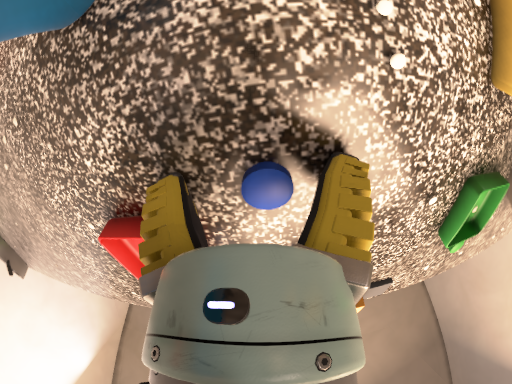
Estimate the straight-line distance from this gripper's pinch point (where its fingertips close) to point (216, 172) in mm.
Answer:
26

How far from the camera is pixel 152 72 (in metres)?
0.08

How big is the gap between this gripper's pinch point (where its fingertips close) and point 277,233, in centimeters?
5.6

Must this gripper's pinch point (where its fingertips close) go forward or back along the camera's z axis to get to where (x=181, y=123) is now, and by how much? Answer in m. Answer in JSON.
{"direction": "back", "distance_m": 0.019}

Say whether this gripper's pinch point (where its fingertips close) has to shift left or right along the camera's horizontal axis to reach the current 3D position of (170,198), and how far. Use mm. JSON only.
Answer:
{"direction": "left", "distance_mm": 44}

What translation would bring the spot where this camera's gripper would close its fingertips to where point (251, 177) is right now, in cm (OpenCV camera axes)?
(-0.2, -0.6, -0.7)

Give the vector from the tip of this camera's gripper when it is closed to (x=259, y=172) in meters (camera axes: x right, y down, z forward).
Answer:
(0.002, -0.009, -0.008)

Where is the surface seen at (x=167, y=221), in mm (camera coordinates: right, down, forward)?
(-39, 13, 82)

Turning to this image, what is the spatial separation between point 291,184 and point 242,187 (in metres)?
0.03

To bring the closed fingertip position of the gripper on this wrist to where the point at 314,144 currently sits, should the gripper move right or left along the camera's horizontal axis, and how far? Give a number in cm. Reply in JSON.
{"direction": "right", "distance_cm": 3.3}

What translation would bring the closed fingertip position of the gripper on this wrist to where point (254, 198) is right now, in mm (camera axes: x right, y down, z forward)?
(-1, 6, 2)

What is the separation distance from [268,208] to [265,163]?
0.097 feet

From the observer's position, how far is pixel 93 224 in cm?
15.9

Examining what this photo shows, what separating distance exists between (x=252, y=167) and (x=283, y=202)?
0.095ft

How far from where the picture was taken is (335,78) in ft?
0.27

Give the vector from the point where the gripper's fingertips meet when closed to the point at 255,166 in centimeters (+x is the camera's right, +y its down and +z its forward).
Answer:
(0.0, -1.3, -0.4)

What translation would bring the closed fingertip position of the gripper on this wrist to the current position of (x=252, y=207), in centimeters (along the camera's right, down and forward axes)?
(-0.2, 1.3, 2.0)

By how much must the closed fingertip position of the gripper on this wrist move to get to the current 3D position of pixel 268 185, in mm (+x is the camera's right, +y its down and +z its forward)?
(7, -2, -5)

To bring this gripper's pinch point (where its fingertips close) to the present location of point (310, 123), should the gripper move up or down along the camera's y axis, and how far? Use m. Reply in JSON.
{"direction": "up", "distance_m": 0.035}

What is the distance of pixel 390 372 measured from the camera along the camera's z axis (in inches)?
33.33
